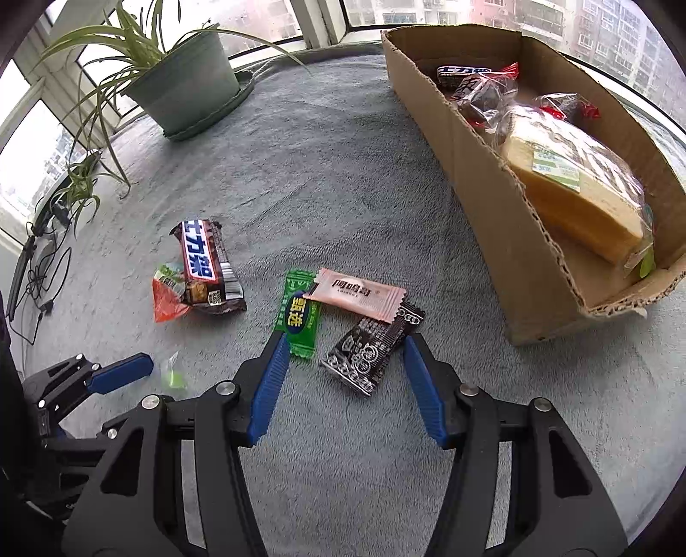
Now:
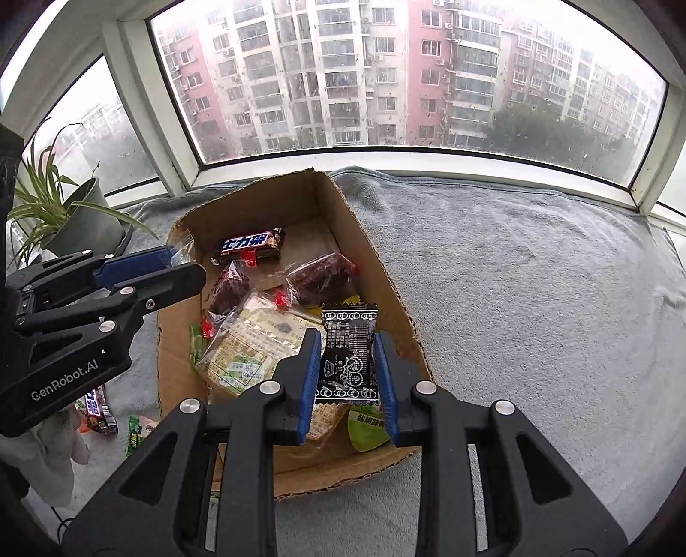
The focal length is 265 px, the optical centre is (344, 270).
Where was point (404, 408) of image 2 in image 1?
on the gripper
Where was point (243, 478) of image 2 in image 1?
on the gripper
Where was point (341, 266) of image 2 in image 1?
[578, 107]
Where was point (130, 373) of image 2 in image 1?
[285, 206]
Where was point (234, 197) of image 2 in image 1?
[450, 31]
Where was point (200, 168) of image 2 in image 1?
[348, 29]
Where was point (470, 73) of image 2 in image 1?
out of view
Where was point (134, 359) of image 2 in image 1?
[295, 187]
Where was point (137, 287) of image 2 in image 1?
moved
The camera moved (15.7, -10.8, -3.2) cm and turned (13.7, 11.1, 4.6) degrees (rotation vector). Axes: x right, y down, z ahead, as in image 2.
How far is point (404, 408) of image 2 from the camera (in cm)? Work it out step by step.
In image 1: it moves with the camera, so can't triangulate
Depth ≈ 7.2 cm
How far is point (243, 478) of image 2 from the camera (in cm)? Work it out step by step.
In image 1: it moves with the camera, so can't triangulate
Depth ≈ 4.3 cm
